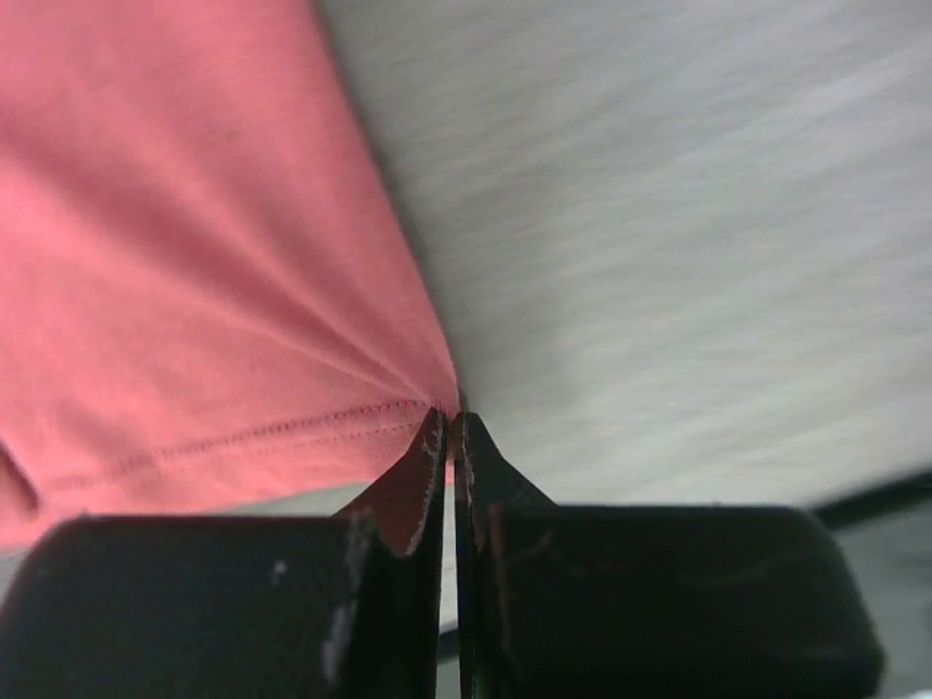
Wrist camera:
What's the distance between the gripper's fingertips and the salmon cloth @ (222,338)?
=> I estimate 6.0 centimeters.
